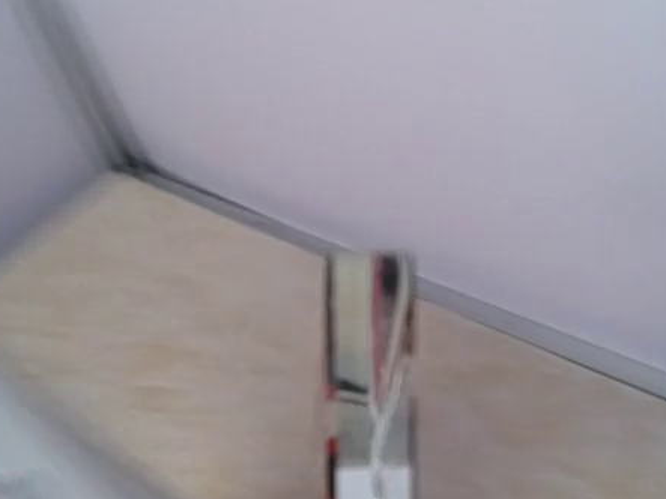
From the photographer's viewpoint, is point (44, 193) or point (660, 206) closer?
point (660, 206)

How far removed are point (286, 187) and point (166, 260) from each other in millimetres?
140

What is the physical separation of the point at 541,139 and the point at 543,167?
0.021 meters

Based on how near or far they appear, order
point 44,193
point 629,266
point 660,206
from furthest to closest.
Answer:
point 44,193
point 629,266
point 660,206

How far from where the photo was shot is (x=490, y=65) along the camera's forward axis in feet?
1.437

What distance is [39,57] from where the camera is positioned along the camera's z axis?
0.838 metres

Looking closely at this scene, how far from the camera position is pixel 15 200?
2.848 feet

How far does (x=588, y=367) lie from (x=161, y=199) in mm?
489

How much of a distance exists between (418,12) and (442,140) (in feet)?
0.310

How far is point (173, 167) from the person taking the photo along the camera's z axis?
83.8 cm

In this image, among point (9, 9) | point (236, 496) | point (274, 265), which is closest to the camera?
point (236, 496)

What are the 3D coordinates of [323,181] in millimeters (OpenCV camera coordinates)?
(-8, -57, 643)

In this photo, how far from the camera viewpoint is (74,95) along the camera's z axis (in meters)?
0.876

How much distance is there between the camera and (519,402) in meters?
0.504

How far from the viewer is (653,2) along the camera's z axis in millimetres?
341

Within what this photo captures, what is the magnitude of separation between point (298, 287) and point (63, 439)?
38.6 centimetres

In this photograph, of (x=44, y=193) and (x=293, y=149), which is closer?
(x=293, y=149)

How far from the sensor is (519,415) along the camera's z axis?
1.625 feet

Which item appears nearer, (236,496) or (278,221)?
(236,496)

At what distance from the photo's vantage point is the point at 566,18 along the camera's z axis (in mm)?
381

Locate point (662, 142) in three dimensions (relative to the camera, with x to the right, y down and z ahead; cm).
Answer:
(17.5, -5.8, 38.7)

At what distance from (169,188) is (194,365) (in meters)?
0.281

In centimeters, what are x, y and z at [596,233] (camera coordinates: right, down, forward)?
(16.5, -1.0, 46.5)
